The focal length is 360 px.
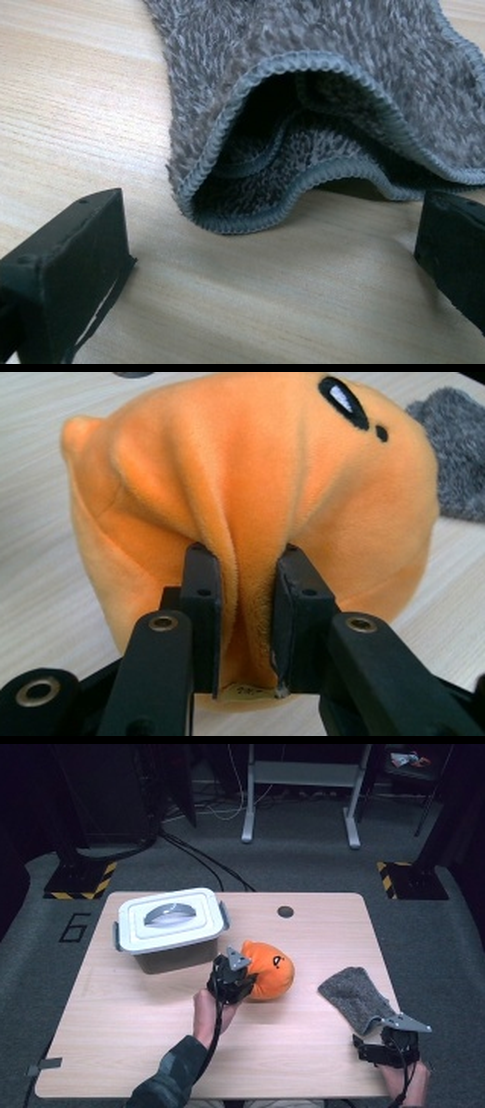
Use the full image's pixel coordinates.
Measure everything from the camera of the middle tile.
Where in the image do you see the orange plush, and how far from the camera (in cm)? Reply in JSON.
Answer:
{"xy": [249, 478], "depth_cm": 9.1}

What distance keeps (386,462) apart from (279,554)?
4.0cm

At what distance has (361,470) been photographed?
0.327 ft

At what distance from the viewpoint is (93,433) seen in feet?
0.38

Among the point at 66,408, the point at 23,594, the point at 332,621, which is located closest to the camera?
the point at 332,621

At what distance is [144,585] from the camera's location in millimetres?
110

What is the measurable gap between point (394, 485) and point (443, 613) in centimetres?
14.6

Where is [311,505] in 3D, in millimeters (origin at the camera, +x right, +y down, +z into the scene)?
(18, -13, 96)

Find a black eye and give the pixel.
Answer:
(343, 397)

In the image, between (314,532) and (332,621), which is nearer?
(332,621)

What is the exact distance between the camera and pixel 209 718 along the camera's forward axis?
174mm

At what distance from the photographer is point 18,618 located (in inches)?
7.52

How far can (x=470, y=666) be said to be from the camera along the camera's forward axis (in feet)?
0.66

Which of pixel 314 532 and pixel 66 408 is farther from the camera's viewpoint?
pixel 66 408

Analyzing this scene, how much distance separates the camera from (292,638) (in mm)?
80

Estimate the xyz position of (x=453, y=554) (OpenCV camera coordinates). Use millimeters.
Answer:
(136, 0, 242)

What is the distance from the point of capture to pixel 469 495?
25.4 centimetres

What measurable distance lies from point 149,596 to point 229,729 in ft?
0.32
